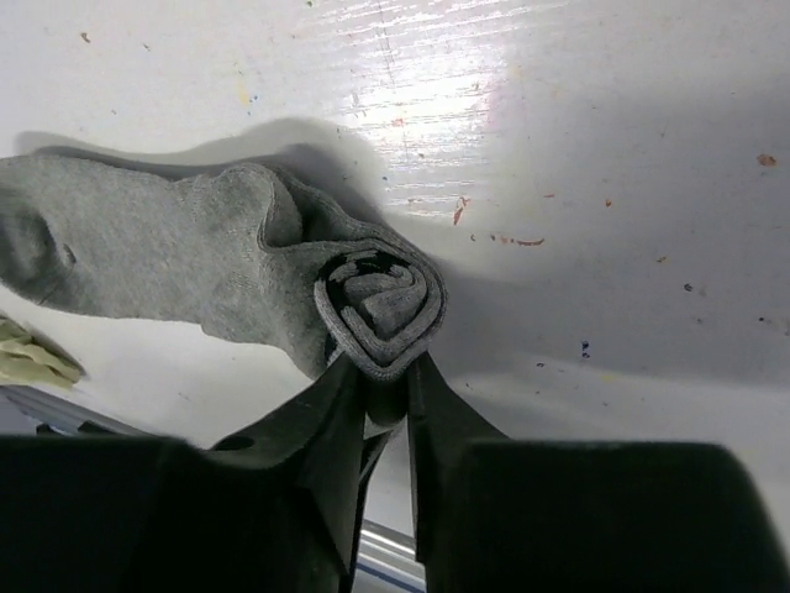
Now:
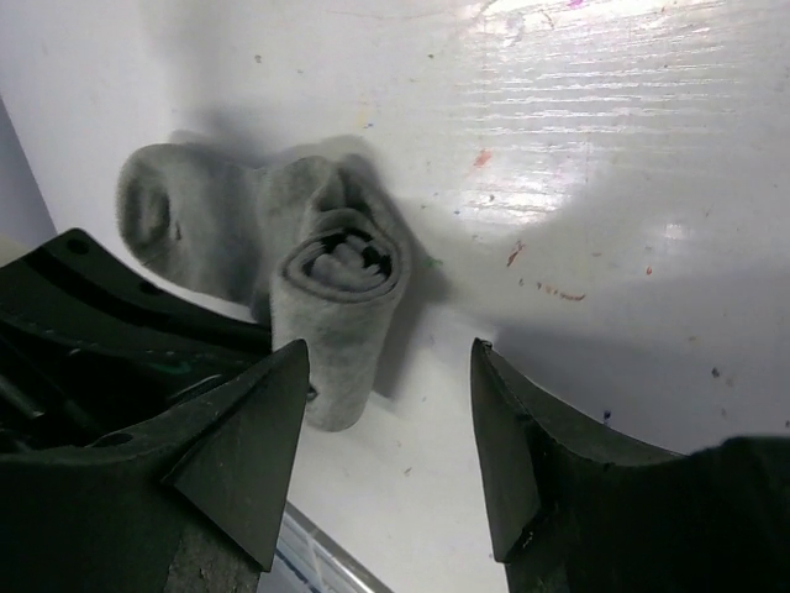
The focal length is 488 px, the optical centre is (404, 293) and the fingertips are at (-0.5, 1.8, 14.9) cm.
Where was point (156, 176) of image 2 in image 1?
[15, 196]
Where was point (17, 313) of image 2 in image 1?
out of view
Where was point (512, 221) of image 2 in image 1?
[451, 177]
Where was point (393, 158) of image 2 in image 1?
[295, 131]
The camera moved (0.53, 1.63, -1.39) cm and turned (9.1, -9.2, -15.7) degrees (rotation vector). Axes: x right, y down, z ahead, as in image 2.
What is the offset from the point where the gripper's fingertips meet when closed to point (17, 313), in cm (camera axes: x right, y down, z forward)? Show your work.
Match in image 1: out of view, so can't triangulate
Estimated depth ≈ 16.7 cm
Right of the camera ≈ -13.5 cm
Down from the camera ≈ 0.7 cm
Offset = (right, down, depth) − fingertips = (-13.5, 0.7, 16.7) − (-0.5, 1.8, 14.9) = (-13.0, -1.1, 1.8) cm
Between the fingers? no
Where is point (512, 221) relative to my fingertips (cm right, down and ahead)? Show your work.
Match in image 1: (451, 177)
Lens distortion: small
Without the rotation = (451, 177) rotated by (-9.1, 9.2, 15.7) degrees = (549, 281)
Parallax in y = 281 − 221 = 60 px
Pixels from centre = 281 − 293 = -12 px
Depth = (focal length × move down − pixels from centre × move ahead) / parallax = (488 × 1.63 − (-12) × (-1.39)) / 60 = (795.44 − 16.68) / 60 = 778.76 / 60 = 13.0 cm
Right of the camera = (x − centre x) × depth / focal length = (512 − 404) × 13.0 / 488 = 2.9 cm
Down from the camera = (y − centre y) × depth / focal length = (221 − 293) × 13.0 / 488 = -1.9 cm
Offset = (right, down, depth) − fingertips = (2.9, -1.9, 13.0) − (-0.5, 1.8, 14.9) = (3.4, -3.7, -1.9) cm
Between the fingers? no
